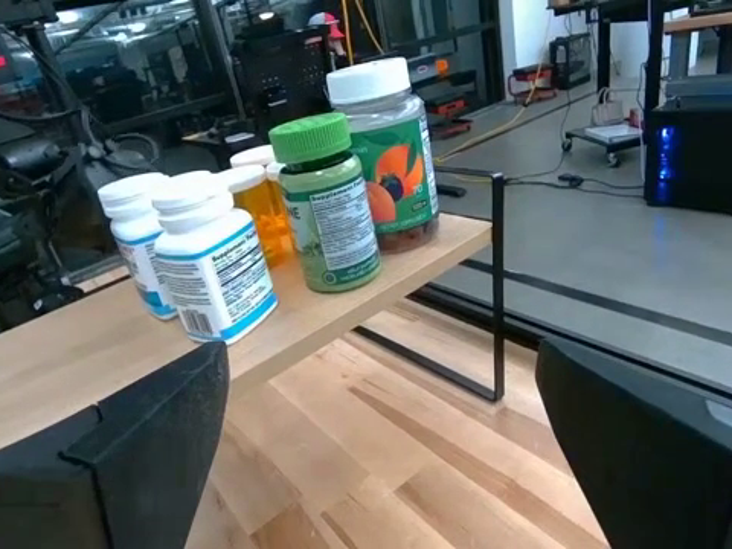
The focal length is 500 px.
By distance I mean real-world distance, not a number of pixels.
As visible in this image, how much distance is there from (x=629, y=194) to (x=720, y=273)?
0.984 meters

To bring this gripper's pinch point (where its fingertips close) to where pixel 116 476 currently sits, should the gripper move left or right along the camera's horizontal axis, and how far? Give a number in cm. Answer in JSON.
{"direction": "left", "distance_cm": 3.8}

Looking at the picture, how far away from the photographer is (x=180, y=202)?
0.242 meters

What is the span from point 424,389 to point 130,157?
37.8 cm

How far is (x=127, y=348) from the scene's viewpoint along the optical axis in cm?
29.0

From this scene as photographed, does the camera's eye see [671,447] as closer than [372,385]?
Yes

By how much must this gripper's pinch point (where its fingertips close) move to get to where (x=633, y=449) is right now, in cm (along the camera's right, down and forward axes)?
(3.6, 0.9, -3.1)

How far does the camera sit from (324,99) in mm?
2474

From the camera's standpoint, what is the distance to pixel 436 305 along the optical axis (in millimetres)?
533

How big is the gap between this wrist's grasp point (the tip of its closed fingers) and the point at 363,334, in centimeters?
41.2

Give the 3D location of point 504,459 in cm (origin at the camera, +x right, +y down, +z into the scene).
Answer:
(9.4, 12.7, 34.3)

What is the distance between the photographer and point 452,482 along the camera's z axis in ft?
1.095

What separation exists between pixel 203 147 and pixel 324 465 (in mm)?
2570

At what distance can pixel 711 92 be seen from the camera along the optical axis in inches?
97.63

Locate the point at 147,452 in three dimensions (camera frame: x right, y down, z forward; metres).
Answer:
(-0.031, 0.025, 0.069)

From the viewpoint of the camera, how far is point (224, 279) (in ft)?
0.833

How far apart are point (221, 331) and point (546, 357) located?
0.194 metres

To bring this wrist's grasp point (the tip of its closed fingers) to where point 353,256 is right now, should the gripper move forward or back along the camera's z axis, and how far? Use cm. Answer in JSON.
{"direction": "forward", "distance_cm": 18.0}

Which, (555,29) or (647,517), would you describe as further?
(555,29)

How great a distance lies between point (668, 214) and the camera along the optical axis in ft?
8.250

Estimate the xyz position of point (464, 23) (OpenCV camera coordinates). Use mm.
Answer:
(887, -2284, 4543)

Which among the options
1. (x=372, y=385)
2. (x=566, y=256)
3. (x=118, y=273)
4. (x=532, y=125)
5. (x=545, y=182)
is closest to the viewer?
(x=372, y=385)

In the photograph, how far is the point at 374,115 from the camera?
0.981 ft

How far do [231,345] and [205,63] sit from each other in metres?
3.602

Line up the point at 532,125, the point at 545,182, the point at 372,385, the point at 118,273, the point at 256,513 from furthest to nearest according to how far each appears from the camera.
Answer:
the point at 532,125
the point at 545,182
the point at 118,273
the point at 372,385
the point at 256,513

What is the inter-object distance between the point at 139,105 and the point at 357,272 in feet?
11.468

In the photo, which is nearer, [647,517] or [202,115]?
[647,517]
